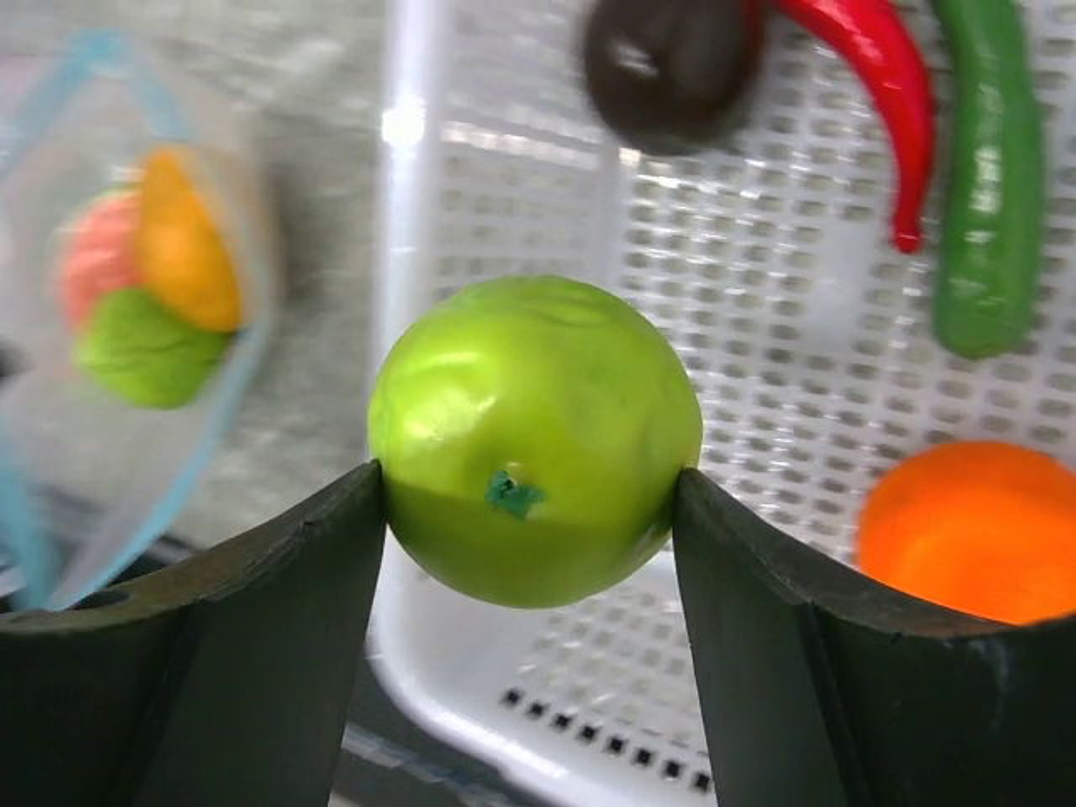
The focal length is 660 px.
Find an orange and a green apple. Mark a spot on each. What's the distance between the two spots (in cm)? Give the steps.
Orange: pixel (185, 261), depth ≈ 31.0 cm
Green apple: pixel (535, 424), depth ≈ 12.4 cm
Offset across the image ≈ 18.4 cm
Depth offset = 31.0 − 12.4 = 18.6 cm
Distance = √(offset across the image² + depth offset²) = √(18.4² + 18.6²) = 26.2 cm
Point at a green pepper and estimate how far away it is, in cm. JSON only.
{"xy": [996, 209], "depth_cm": 19.9}
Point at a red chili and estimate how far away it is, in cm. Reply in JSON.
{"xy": [865, 32], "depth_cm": 20.7}
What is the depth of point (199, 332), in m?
0.342
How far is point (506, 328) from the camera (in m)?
0.131
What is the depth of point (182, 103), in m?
0.369
